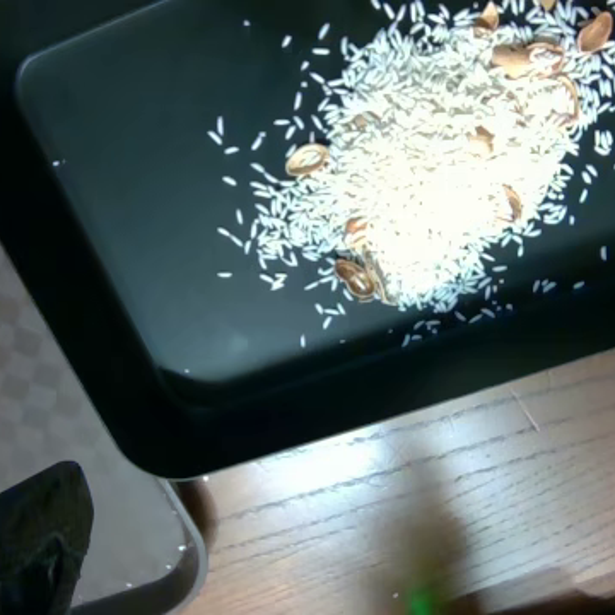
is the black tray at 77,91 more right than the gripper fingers no
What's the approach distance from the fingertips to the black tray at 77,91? About 0.161 m, forward only.
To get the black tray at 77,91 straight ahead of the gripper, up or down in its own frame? The gripper should go up.
